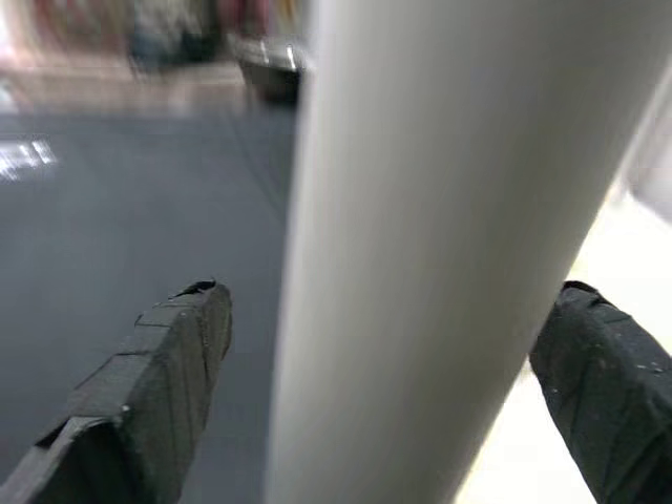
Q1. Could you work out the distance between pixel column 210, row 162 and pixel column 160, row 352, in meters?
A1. They're about 0.501 m apart.

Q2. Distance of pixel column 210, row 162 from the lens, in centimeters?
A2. I'd estimate 53.6 cm.

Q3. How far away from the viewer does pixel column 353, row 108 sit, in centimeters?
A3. 6.4 cm.

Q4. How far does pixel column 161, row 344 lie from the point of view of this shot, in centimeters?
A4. About 7.1 cm from the camera.

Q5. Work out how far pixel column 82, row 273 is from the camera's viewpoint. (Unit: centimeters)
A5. It's roughly 32.2 cm from the lens.

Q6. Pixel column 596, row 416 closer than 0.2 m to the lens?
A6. yep

